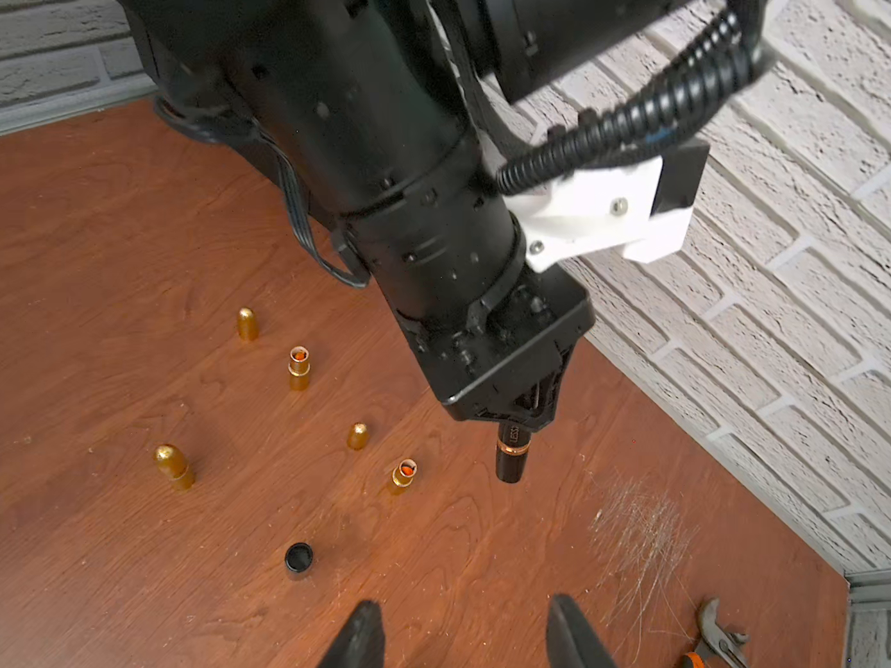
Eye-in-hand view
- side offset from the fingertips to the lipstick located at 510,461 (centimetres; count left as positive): -2
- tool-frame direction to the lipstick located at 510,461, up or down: down
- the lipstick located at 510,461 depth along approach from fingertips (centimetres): 16
